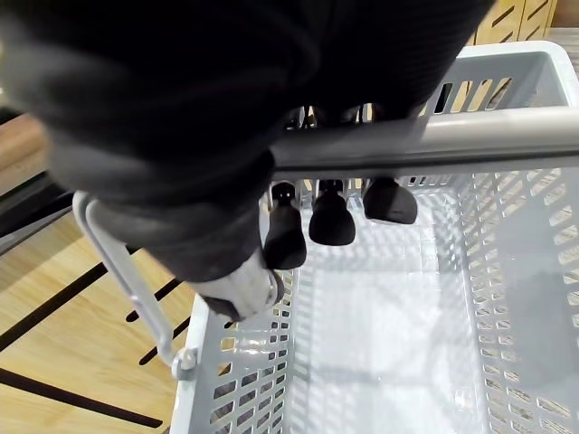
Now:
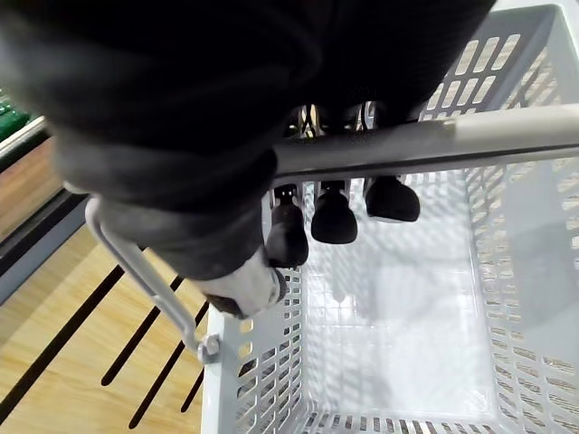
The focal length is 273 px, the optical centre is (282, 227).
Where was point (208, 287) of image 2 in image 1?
on the gripper
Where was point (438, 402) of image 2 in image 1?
out of view
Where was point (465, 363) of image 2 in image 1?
out of view
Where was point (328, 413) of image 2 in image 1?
out of view
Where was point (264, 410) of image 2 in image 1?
out of view
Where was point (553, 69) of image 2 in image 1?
out of view
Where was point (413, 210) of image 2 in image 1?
on the gripper
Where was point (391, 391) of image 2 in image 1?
out of view
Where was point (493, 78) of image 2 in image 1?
out of view
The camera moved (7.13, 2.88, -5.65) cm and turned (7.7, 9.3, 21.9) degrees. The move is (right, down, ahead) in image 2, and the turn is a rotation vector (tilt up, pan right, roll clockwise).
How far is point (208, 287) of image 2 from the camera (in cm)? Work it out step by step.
In image 1: it moves with the camera, so can't triangulate
Depth by eye ≈ 7.9 cm
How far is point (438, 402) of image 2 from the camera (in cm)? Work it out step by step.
In image 1: out of view, so can't triangulate
Depth by eye ≈ 28.4 cm
